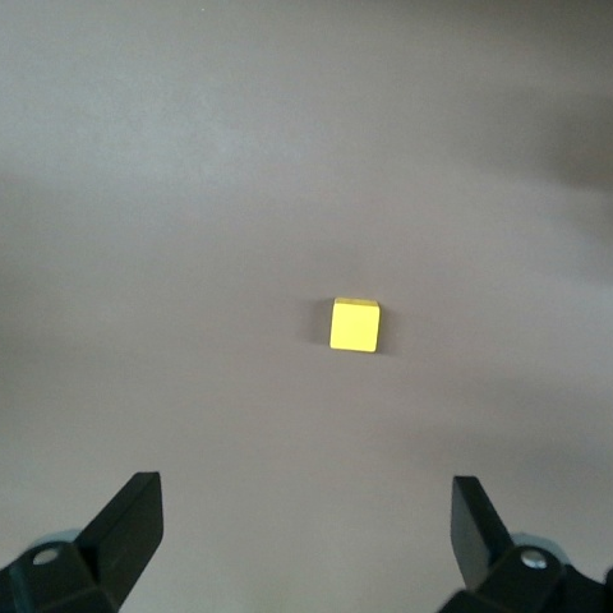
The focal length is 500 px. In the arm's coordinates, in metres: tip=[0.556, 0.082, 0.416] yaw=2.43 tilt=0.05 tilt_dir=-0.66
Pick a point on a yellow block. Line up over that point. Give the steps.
Yellow block: at (356, 318)
Where the gripper would land: (348, 322)
Error right in the image: about 0.009 m
Error up in the image: about 0.004 m
Image right, in the arm's axes = (cos(yaw), sin(yaw)) = (cos(2.43), sin(2.43)) = (-0.757, 0.653)
Image up, in the arm's axes = (-sin(yaw), cos(yaw)) = (-0.653, -0.757)
Move = error right * image right + error up * image up = 0.009 * (-0.757, 0.653) + 0.004 * (-0.653, -0.757) = (-0.009, 0.003) m
Goal = tip + move = (0.556, 0.082) + (-0.009, 0.003) = (0.547, 0.085) m
Distance to move = sqrt((-0.009)^2 + 0.003^2) = 0.009 m
Lined up already (within 0.02 m)? 0.009 < 0.02, so yes
